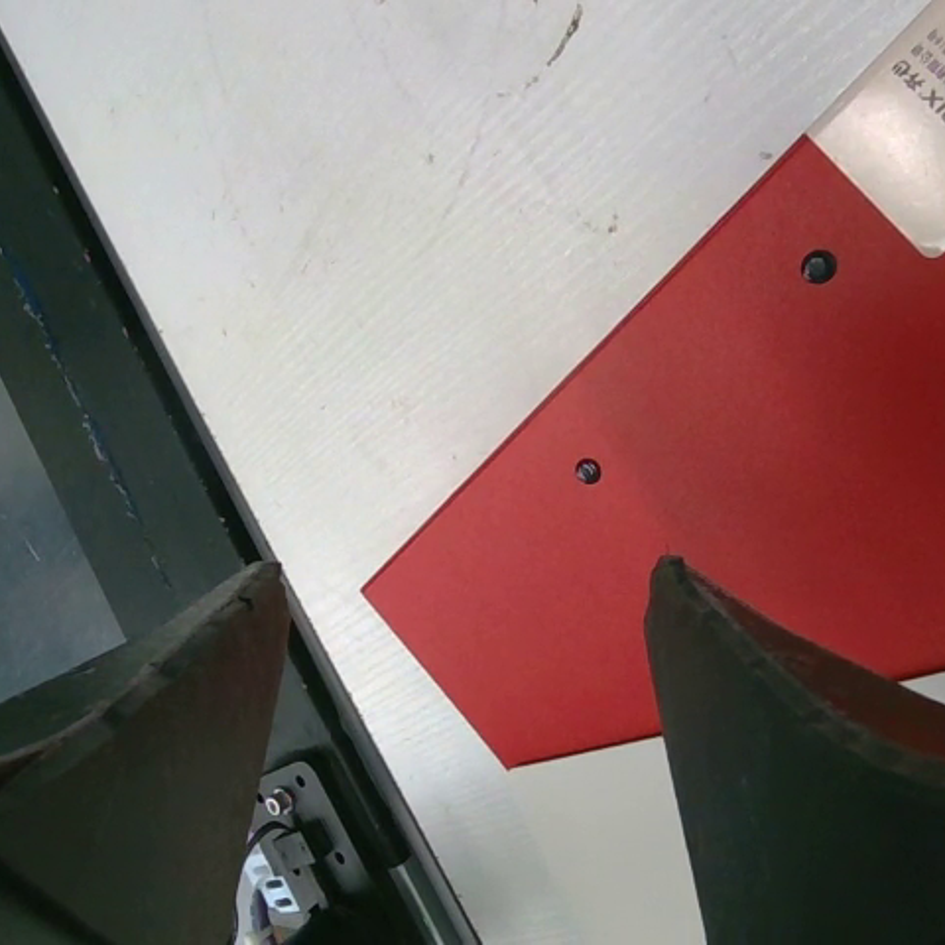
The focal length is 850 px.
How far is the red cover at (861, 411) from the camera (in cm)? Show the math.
Actual span ≈ 13.4 cm
Opposite edges: (801, 147), (921, 673)
Apparent span = √((921 - 801)² + (673 - 147)²) = 540 px
Depth = focal length × actual span / apparent span = 850 × 13.4 / 540 = 21.1 cm
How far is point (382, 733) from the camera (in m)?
0.37
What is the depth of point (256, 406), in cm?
36.8
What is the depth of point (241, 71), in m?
0.33
